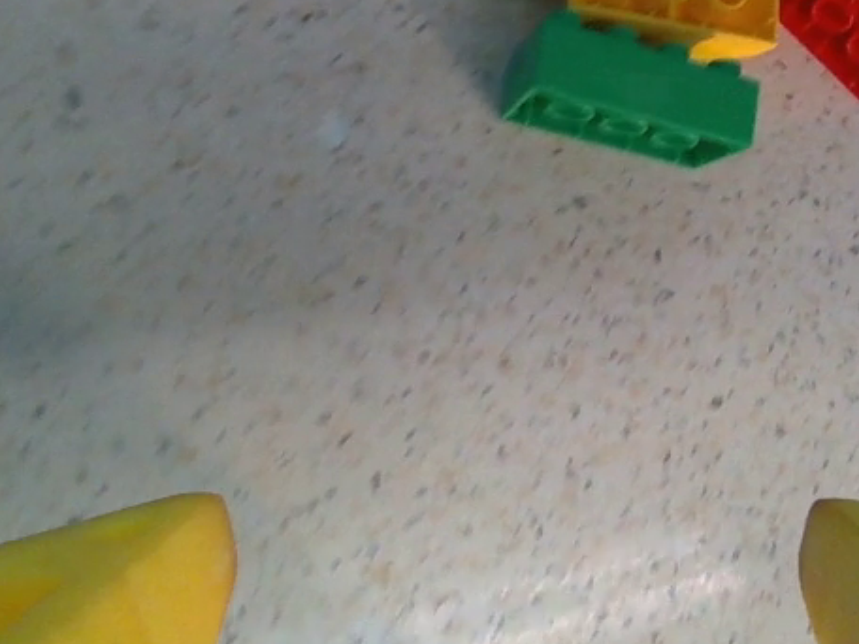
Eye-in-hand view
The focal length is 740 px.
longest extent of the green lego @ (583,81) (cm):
6.8
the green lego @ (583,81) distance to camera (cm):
18.5
